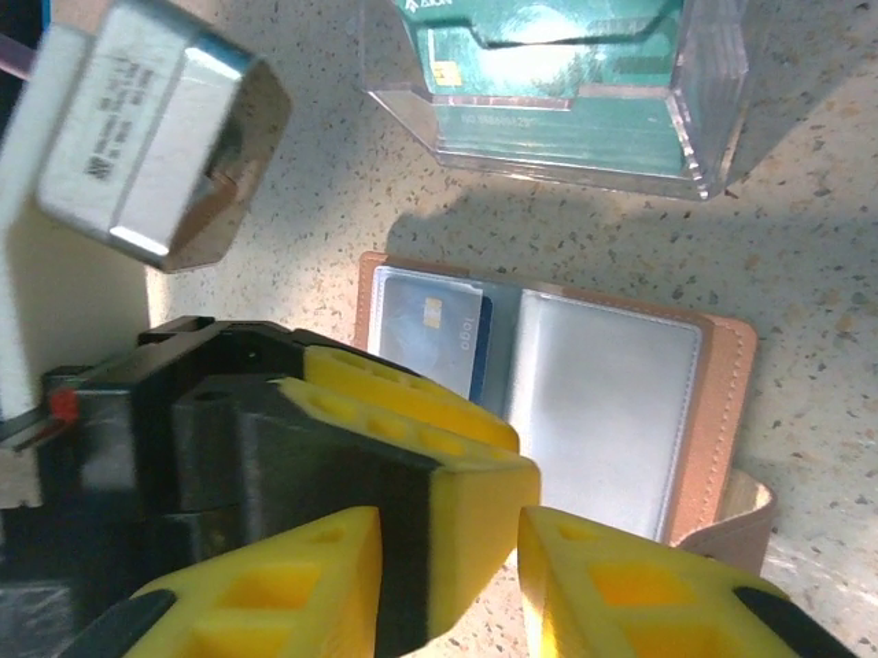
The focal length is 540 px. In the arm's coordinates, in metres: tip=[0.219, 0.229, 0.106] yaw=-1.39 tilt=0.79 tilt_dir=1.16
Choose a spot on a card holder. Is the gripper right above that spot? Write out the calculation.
Card holder: at (538, 373)
Spot straight below the gripper: (449, 533)
Offset right in the image ≈ -0.037 m, ignoring height (the point only appears right of the landing spot because of the viewpoint)
Offset up in the image ≈ 0.016 m
Image right, in the arm's axes = (cos(yaw), sin(yaw)) = (cos(-1.39), sin(-1.39)) = (0.180, -0.984)
Image up, in the arm's axes = (-sin(yaw), cos(yaw)) = (0.984, 0.180)
Move = offset right · image right + offset up · image up = -0.037 · (0.180, -0.984) + 0.016 · (0.984, 0.180) = (0.009, 0.039) m
Goal = tip + move = (0.219, 0.229) + (0.009, 0.039) = (0.228, 0.268) m
Length of the move = √(0.009² + 0.039²) = 0.040 m
Lined up (within 0.02 m)? 0.040 ≥ 0.02, so no
